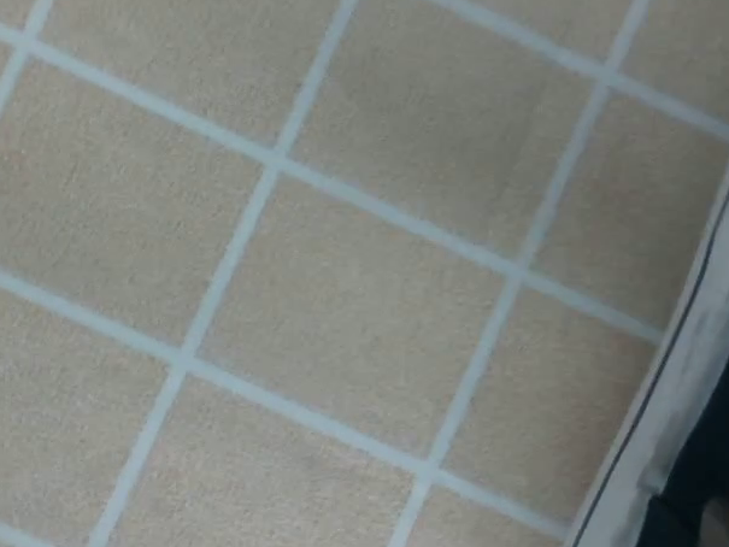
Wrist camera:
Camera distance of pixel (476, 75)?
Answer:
Looks like 0.192 metres.
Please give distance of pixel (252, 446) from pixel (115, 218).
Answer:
The distance is about 0.046 metres.
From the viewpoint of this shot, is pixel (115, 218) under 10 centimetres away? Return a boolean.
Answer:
False
